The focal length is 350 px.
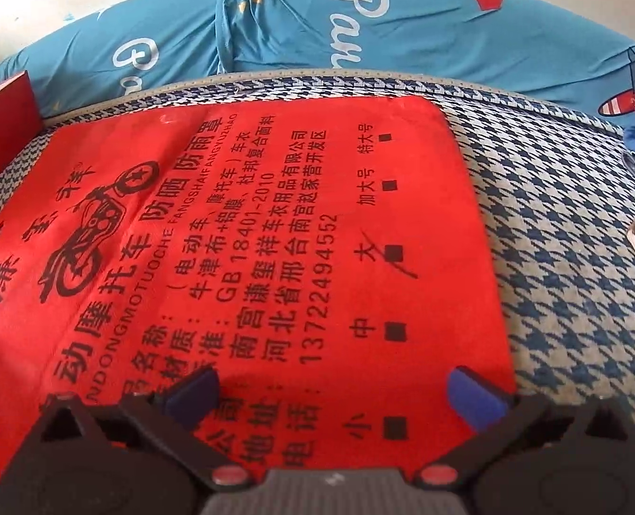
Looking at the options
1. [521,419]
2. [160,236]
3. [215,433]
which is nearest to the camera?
[521,419]

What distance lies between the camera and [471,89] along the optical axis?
378 millimetres

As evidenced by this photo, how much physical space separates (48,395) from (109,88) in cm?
48.0

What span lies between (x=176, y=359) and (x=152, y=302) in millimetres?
43

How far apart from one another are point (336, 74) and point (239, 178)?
221 mm

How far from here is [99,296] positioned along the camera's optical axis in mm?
186

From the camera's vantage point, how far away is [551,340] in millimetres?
158

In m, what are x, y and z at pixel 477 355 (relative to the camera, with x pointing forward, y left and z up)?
(0.149, -0.075, -0.045)

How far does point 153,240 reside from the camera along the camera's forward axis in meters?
0.220

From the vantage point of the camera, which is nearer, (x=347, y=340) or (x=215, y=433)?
(x=215, y=433)

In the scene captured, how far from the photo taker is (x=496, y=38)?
357 mm

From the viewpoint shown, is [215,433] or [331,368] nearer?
[215,433]

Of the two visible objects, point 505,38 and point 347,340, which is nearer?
point 347,340

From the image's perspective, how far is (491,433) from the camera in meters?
0.064

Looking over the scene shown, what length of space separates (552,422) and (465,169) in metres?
0.213

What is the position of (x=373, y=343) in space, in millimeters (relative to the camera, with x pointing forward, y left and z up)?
(160, -26, -40)

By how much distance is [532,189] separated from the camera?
0.252 metres

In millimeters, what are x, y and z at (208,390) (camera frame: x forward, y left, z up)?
(121, 41, -49)

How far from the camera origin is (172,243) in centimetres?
21.7

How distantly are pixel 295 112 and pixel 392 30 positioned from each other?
0.199 meters

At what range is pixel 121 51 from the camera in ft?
1.327

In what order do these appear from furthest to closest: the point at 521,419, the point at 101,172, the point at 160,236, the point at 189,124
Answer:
1. the point at 189,124
2. the point at 101,172
3. the point at 160,236
4. the point at 521,419

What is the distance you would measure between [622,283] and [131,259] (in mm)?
339
